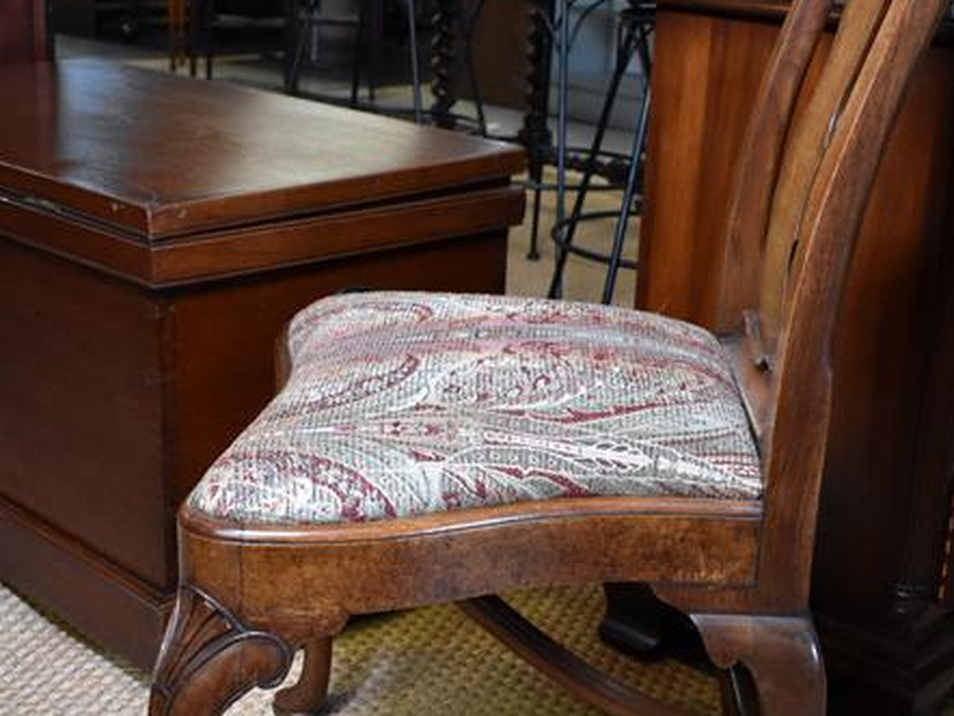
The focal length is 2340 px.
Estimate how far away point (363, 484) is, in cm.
166.0
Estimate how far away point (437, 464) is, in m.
1.674
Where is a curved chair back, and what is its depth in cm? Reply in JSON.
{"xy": [870, 46], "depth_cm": 170.3}
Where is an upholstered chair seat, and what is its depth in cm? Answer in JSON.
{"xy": [484, 410], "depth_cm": 174.0}
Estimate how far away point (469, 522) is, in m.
1.671
